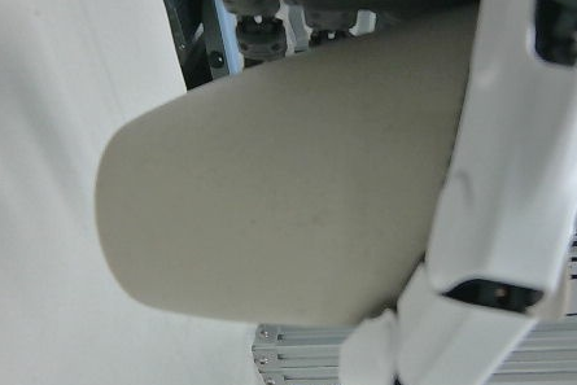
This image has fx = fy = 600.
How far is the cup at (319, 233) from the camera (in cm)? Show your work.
True span: about 5.7 cm
Endpoints: (270, 63), (346, 325)
Span in the image = sqrt((346 - 270)^2 + (325 - 63)^2) = 273 px
Depth = focal length * true span / span in the image = 600 * 5.7 / 273 = 12.5 cm
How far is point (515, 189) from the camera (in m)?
0.085
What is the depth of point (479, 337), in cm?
9.6
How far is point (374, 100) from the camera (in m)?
0.113
